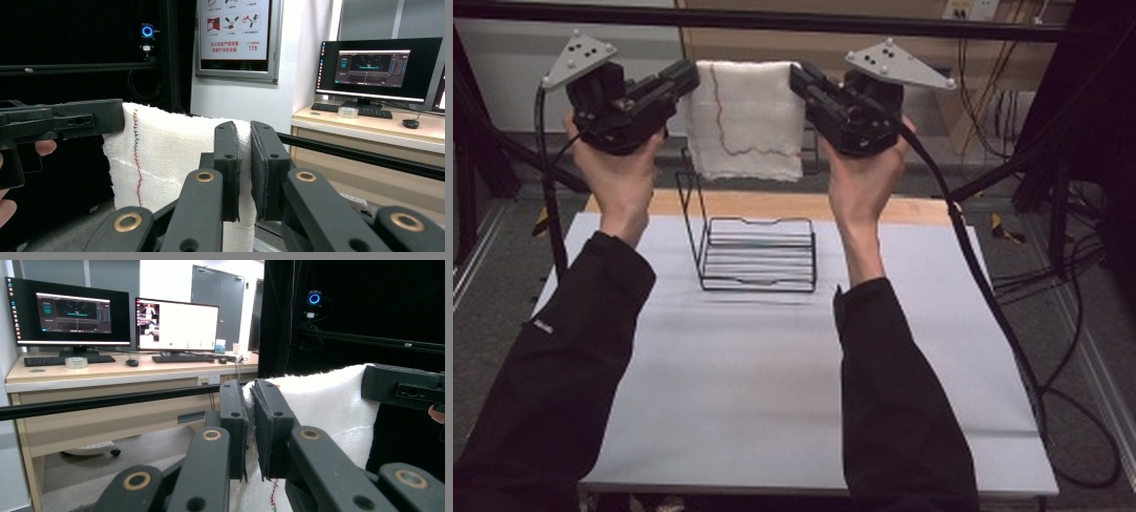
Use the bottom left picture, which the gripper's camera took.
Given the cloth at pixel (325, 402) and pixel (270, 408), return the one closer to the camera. pixel (270, 408)
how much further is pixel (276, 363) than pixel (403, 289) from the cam Something like 45.1 cm.
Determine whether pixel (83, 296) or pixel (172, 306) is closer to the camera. It looks like pixel (83, 296) is nearer.
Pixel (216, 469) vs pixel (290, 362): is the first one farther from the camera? No
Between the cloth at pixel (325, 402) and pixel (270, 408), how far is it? My estimate is 9.7 cm.
